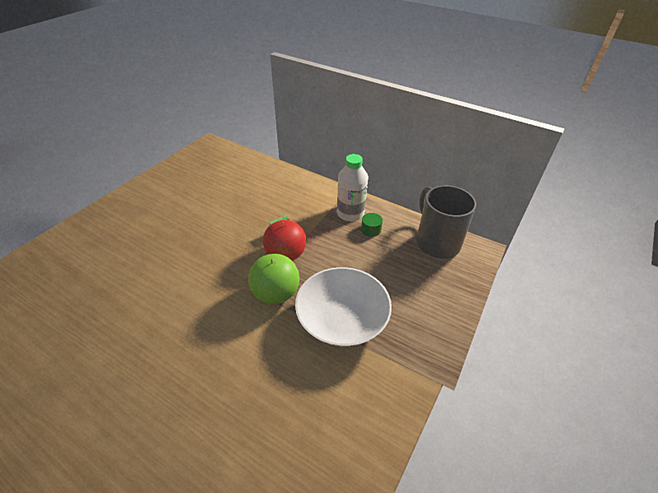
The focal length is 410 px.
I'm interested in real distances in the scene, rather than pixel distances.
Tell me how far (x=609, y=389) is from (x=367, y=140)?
1.181 meters

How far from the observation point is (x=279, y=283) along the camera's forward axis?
62.7 cm

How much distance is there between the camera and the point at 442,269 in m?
0.737

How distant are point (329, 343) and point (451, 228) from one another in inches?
11.68

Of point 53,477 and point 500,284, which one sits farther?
point 500,284

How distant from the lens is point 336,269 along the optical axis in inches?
26.71

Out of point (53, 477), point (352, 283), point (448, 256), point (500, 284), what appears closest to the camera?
point (53, 477)

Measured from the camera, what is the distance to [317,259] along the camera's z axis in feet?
2.460

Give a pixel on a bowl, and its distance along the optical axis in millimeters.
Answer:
(343,306), 670 millimeters

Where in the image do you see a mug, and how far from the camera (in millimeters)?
(442, 227), 704 millimeters

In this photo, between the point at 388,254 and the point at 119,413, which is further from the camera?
the point at 388,254

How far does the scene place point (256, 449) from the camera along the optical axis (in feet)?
1.695

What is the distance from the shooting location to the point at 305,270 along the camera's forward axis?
730mm

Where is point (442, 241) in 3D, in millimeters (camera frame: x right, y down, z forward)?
(202, -10, 725)

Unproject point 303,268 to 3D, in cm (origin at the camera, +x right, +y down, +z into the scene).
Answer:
(-4.7, 3.9, 73.4)

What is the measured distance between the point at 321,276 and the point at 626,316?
1518mm

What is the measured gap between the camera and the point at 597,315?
5.240ft

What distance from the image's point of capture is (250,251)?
0.763 meters

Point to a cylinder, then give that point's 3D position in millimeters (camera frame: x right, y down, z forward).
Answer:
[372,224], at (83, -42, 778)

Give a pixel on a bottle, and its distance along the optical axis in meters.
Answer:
(352, 189), 0.767 meters

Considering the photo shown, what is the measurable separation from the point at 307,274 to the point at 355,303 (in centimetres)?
10.6
